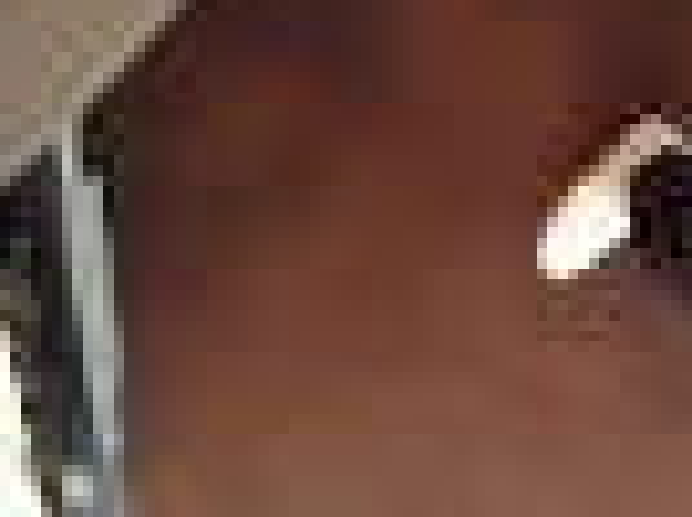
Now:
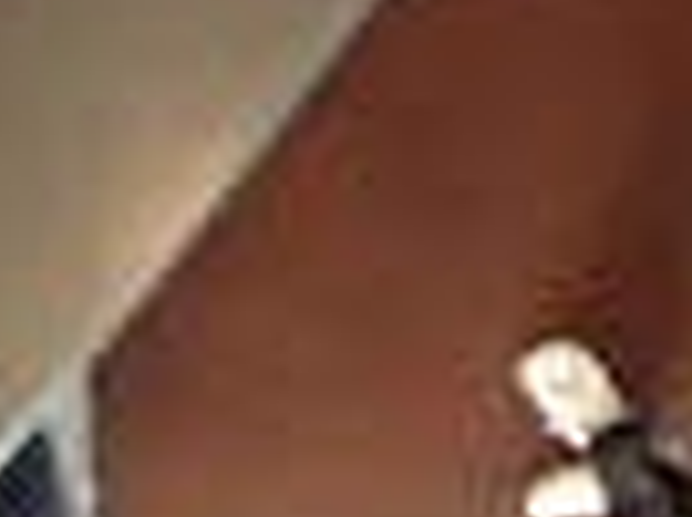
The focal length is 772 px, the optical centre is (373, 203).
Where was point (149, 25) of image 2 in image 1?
out of view
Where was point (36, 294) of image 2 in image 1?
out of view
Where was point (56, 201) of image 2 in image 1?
out of view
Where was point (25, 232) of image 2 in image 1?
out of view
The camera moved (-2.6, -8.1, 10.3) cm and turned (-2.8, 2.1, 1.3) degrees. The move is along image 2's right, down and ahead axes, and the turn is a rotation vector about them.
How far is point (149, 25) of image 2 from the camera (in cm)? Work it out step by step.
Match in image 1: out of view, so can't triangulate
Estimated depth ≈ 7.4 cm
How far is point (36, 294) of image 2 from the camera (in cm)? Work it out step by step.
Match in image 1: out of view, so can't triangulate
Estimated depth ≈ 8.3 cm
